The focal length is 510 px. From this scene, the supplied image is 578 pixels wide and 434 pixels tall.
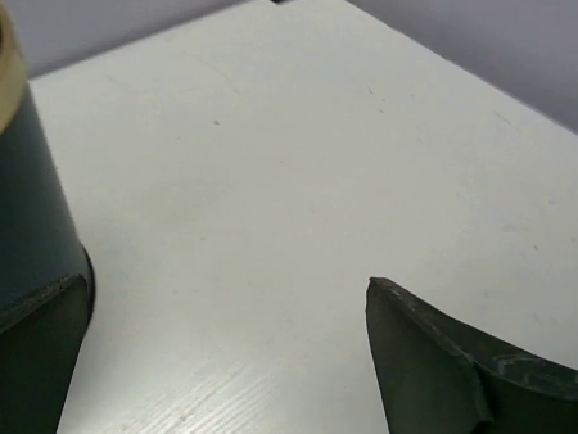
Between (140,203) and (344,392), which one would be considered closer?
(344,392)

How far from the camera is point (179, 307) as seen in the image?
18.71 inches

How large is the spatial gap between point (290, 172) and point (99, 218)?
22.9cm

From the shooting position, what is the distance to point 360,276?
1.735 ft

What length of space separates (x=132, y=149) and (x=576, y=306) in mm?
520

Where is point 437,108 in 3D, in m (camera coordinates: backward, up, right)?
(-0.732, 0.152, 0.206)

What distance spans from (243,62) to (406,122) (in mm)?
250

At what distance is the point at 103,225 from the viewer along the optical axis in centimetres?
52.3

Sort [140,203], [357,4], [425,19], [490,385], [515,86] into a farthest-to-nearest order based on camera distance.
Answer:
[357,4], [425,19], [515,86], [140,203], [490,385]

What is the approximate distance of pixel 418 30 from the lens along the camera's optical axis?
0.894m

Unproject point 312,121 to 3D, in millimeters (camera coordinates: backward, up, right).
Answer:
(-680, 127, 30)

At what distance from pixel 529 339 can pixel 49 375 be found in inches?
19.61

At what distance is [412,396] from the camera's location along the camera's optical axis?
109 millimetres

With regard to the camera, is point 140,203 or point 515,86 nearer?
point 140,203

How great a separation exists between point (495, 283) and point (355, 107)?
0.988 ft

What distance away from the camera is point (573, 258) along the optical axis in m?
0.588

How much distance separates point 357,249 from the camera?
0.551 meters

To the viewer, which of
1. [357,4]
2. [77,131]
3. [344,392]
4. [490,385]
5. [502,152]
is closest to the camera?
[490,385]

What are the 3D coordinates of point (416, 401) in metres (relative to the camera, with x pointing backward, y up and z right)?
(-0.107, -0.039, 0.027)

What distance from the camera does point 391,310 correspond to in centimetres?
12.5

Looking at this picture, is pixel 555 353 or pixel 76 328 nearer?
pixel 76 328

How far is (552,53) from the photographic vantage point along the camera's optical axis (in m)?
0.760

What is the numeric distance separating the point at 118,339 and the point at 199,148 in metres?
0.266
